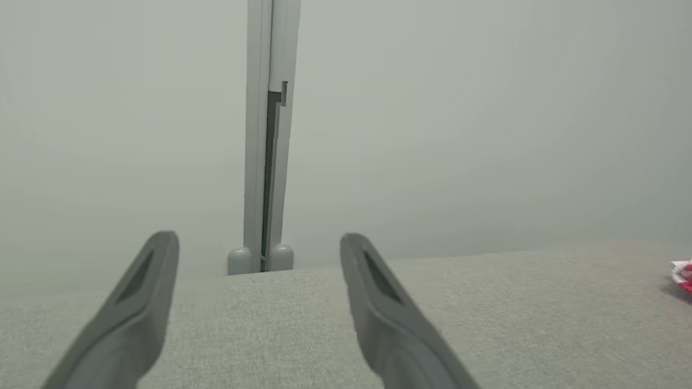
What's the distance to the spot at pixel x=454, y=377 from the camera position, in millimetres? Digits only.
69
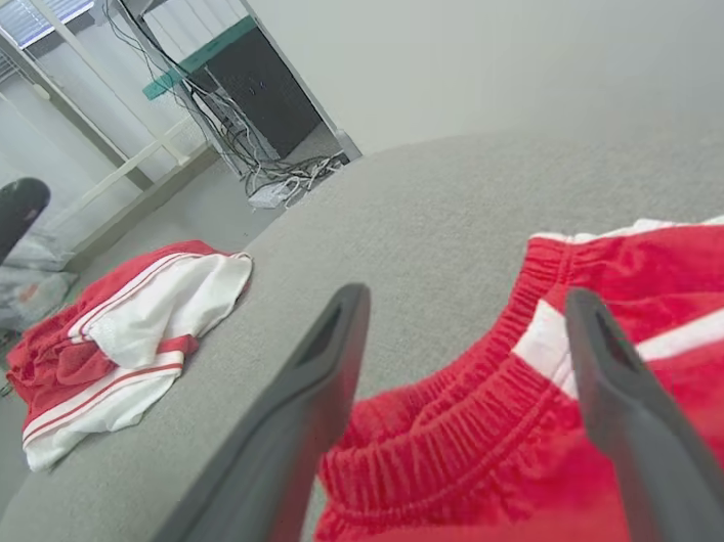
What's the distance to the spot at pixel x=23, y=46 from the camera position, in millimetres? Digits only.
2536
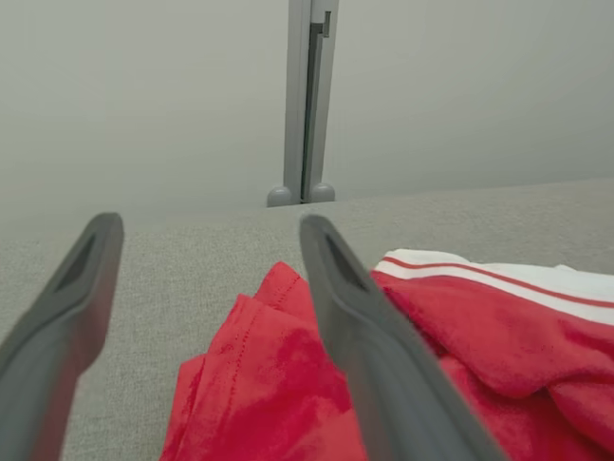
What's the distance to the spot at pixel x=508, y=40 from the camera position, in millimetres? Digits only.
702
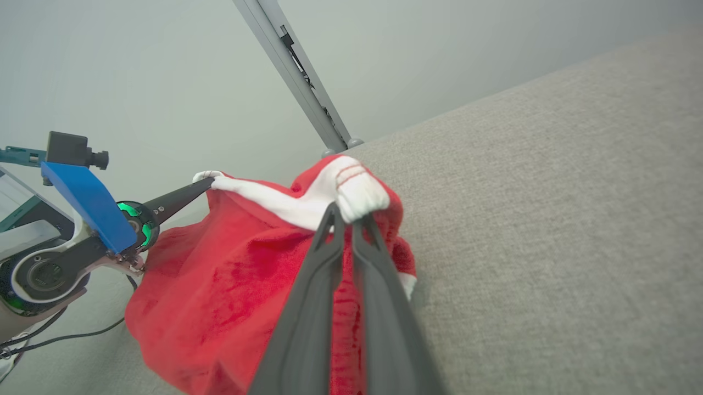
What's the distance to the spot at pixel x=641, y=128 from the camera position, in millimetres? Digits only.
145
